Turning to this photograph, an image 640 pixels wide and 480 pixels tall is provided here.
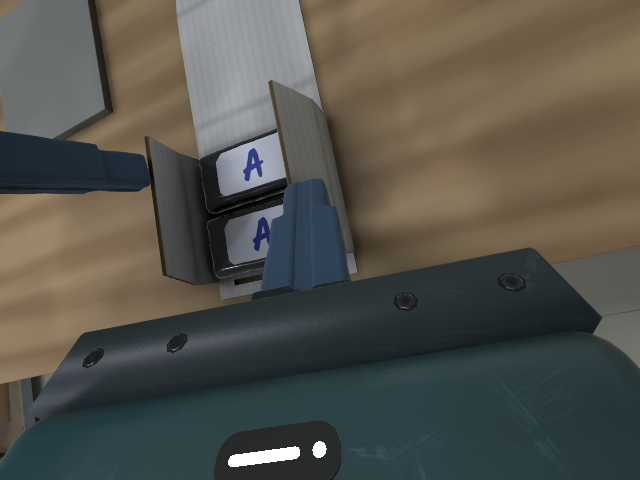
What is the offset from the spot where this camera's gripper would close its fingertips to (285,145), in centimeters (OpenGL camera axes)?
(-1.3, 3.1, -1.1)

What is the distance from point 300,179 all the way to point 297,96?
6.1cm

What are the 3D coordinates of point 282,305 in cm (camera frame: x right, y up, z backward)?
(-0.9, -1.5, -6.6)

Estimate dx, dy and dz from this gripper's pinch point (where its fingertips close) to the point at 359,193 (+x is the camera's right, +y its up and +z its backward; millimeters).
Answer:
(35, 13, -66)

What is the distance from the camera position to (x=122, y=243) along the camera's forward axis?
289mm

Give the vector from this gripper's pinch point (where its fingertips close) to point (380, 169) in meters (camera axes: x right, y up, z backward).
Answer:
(0.050, 0.030, -0.062)

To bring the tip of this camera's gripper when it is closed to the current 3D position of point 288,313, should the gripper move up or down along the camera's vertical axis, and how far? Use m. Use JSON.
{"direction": "down", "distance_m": 0.038}

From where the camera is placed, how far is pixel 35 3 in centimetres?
34.1

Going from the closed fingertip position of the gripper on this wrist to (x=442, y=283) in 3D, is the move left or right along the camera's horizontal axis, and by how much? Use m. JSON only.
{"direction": "right", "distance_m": 0.032}

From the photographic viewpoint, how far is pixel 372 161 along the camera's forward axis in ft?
0.71

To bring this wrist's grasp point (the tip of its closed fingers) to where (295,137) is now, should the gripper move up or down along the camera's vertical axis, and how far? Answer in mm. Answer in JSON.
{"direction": "up", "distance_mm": 39}

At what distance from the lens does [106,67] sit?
310 mm

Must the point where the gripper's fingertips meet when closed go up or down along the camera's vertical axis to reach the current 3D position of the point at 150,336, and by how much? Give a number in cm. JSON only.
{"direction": "down", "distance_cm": 4.4}

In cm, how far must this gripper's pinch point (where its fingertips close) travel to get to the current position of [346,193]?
7.5

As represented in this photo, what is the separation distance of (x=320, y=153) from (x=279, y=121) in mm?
40

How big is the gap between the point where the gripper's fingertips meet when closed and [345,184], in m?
0.08

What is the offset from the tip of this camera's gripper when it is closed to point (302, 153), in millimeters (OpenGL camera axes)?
(-5, 30, -24)

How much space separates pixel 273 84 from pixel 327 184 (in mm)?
66

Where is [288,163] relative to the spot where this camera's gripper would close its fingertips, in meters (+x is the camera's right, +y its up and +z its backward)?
(-0.011, 0.020, -0.009)

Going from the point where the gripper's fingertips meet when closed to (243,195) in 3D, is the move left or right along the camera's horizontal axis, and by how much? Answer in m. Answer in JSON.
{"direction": "left", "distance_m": 0.053}
